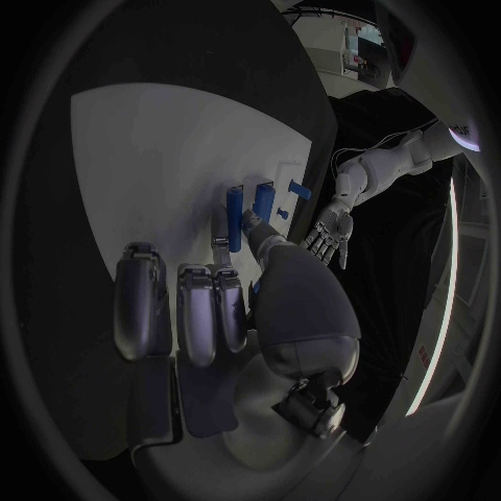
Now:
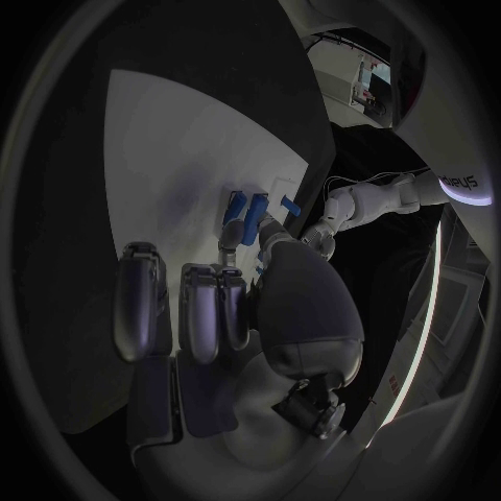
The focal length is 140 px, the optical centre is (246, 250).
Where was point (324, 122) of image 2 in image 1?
[321, 96]
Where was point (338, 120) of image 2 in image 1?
[334, 92]
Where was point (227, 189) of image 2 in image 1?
[226, 186]
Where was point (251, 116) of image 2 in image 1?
[240, 100]
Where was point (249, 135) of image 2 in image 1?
[242, 121]
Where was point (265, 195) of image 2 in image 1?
[270, 184]
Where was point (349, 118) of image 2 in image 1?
[344, 88]
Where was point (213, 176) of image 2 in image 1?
[209, 176]
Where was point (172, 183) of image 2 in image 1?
[163, 194]
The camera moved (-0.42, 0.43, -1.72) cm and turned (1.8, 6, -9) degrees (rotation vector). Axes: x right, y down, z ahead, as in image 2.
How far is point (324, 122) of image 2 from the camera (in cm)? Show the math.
Same point in image 1: (321, 96)
Lens distortion: too large to triangulate
Depth by eye ≈ 27.9 cm
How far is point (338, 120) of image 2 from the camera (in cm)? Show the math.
Same point in image 1: (334, 92)
Lens distortion: too large to triangulate
Depth by eye ≈ 100.5 cm
